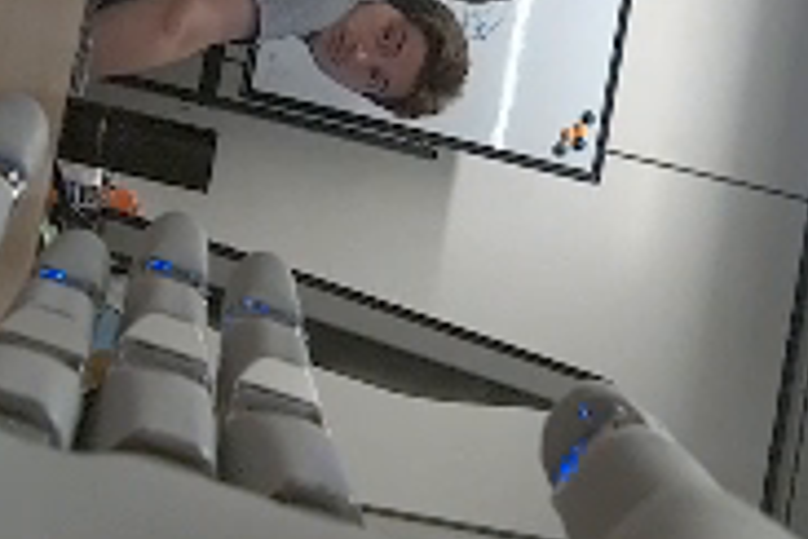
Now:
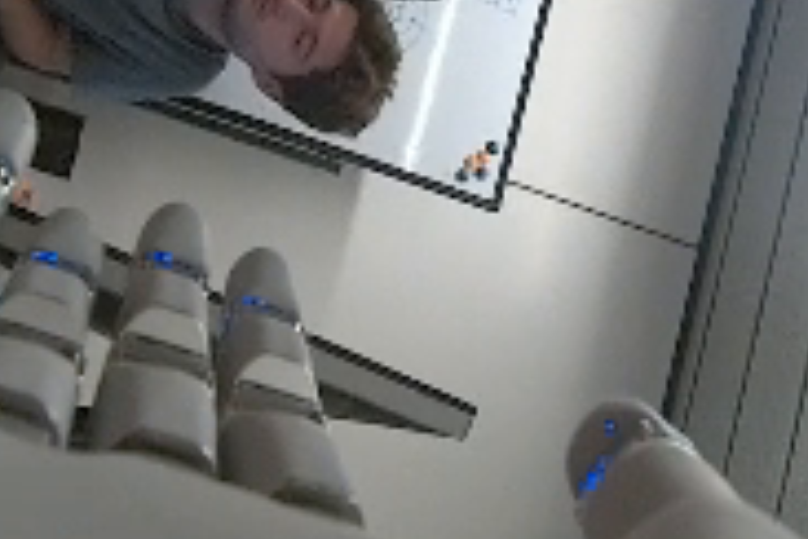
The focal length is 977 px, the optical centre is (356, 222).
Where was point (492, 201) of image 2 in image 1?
[592, 172]
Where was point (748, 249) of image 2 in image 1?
out of view
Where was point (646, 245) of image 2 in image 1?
[757, 202]
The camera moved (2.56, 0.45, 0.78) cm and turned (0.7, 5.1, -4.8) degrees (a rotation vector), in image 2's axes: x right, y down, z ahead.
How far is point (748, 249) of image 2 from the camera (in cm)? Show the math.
In image 1: out of view, so can't triangulate
Depth by eye ≈ 232.3 cm
